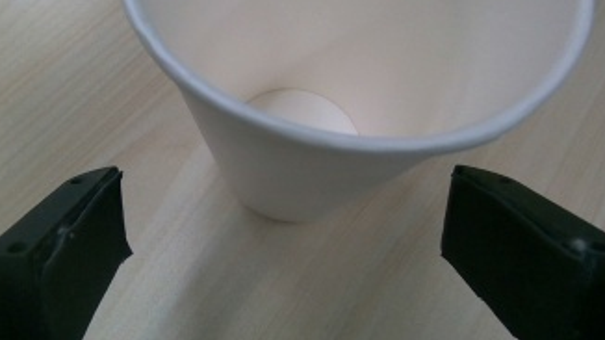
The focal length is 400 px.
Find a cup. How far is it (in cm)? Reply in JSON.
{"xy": [353, 78], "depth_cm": 16.1}
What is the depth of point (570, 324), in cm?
6.4
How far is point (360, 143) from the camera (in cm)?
5.9
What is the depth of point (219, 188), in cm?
17.4
